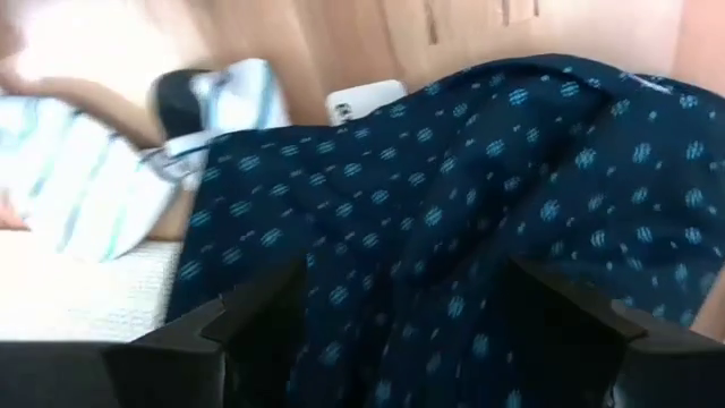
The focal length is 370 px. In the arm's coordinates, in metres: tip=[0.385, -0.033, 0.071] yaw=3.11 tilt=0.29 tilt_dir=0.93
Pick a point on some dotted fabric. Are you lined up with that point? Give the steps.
Dotted fabric: at (453, 215)
Going straight down, the gripper lands at: (407, 237)
Offset right in the image ≈ 0.014 m
Offset up in the image ≈ 0.006 m
Image right, in the arm's axes = (cos(yaw), sin(yaw)) = (cos(3.11), sin(3.11)) = (-1.000, 0.032)
Image up, in the arm's axes = (-sin(yaw), cos(yaw)) = (-0.032, -1.000)
Move = offset right × image right + offset up × image up = 0.014 × (-1.000, 0.032) + 0.006 × (-0.032, -1.000) = (-0.014, -0.006) m
Target = tip + move = (0.385, -0.033) + (-0.014, -0.006) = (0.371, -0.039) m
Distance to move = √((-0.014)² + (-0.006)²) = 0.015 m
Lined up (within 0.02 m)? 0.015 < 0.02, so yes
